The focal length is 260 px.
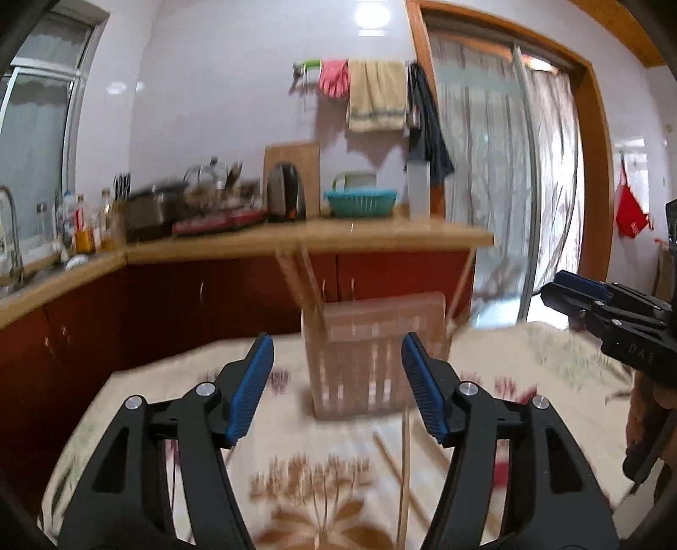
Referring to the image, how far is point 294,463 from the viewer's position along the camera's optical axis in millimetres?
245

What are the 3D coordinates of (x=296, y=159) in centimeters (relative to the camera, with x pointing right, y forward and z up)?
(-18.5, 107.7, 50.6)

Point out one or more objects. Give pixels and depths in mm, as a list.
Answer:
- flowered tablecloth (156, 380): 369 mm
- slatted wooden utensil holder (364, 360): 280 mm

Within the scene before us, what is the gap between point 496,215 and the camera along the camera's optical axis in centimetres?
130.9

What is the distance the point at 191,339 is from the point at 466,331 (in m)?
0.81

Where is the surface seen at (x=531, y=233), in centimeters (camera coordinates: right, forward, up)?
(118.3, 126.3, 24.4)

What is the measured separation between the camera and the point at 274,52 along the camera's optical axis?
0.94 m

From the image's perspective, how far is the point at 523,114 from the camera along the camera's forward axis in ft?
3.60

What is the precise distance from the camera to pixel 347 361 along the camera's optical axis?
0.28 meters

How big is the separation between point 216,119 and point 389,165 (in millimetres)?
907

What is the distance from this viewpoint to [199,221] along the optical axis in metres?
0.78

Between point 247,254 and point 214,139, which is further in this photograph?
point 214,139

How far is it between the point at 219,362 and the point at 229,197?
589 mm

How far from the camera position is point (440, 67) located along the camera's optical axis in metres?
1.10

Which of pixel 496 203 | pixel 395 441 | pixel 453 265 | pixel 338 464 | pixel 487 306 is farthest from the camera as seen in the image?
pixel 487 306

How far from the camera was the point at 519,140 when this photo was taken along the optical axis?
115.6cm

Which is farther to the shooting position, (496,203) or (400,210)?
(496,203)

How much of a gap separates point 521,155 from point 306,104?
1.28 meters
